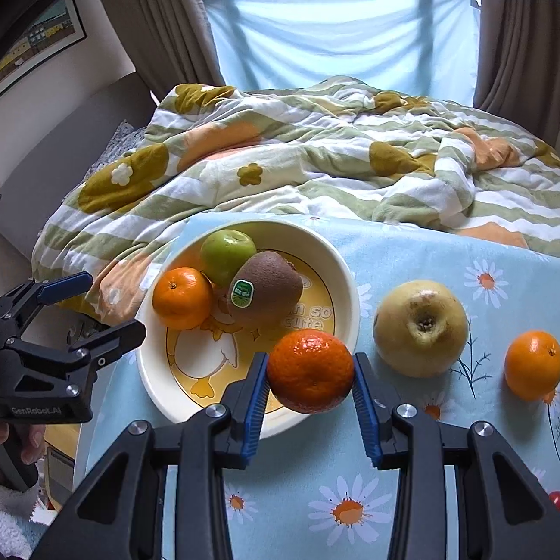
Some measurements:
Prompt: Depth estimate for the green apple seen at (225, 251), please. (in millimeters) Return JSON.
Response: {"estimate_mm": 213}

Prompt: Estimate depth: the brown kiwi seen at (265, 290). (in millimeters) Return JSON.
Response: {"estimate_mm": 194}

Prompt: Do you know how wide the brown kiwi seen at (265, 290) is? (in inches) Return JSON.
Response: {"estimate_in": 2.4}

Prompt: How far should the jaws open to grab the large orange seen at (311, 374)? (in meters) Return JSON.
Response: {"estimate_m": 0.035}

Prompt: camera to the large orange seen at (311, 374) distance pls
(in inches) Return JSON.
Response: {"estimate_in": 3.8}

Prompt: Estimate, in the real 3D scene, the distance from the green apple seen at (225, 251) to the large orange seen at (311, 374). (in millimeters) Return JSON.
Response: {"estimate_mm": 152}

